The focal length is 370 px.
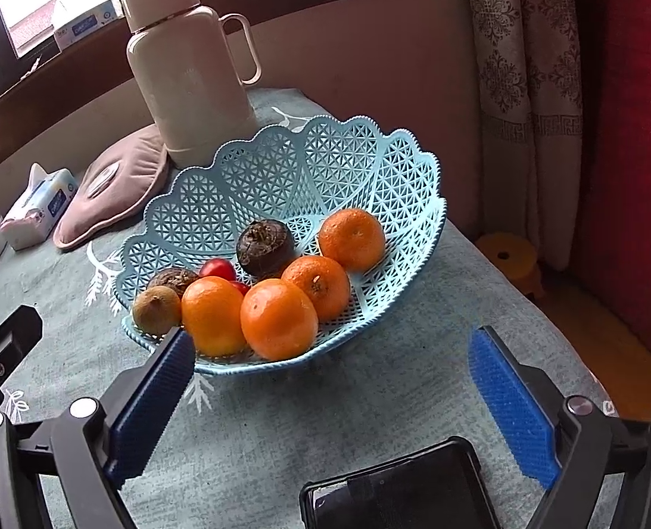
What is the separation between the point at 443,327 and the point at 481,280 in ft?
0.14

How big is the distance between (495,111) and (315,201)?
68.3cm

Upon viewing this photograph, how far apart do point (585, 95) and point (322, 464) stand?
0.93 metres

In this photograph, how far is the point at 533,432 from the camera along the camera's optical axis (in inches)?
2.77

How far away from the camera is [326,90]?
677mm

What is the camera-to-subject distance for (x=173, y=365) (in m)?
0.10

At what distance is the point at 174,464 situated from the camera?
0.17 m

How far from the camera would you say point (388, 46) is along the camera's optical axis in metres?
0.66

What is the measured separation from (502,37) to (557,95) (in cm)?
18.4

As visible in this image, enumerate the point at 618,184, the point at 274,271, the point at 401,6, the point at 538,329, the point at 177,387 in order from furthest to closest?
the point at 618,184 > the point at 401,6 > the point at 274,271 > the point at 538,329 > the point at 177,387

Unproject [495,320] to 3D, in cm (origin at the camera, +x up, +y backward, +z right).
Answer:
(-3.2, -18.1, 9.1)

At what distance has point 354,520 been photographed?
0.12 metres

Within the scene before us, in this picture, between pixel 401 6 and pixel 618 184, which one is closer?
pixel 401 6

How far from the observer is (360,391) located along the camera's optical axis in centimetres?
17.7

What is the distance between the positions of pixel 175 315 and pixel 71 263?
0.844 ft

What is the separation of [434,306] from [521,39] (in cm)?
70.8

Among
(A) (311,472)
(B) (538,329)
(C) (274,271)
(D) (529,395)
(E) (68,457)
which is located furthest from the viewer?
(C) (274,271)

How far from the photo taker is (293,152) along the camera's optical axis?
11.59 inches

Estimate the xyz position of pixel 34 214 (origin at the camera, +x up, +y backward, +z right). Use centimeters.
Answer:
(5.9, -39.0, -40.8)

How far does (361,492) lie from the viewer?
132 mm

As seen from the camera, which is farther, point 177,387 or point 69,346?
point 69,346

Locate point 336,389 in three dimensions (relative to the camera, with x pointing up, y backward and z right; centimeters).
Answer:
(-6.5, -18.1, 0.6)

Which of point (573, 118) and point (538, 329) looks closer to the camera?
point (538, 329)
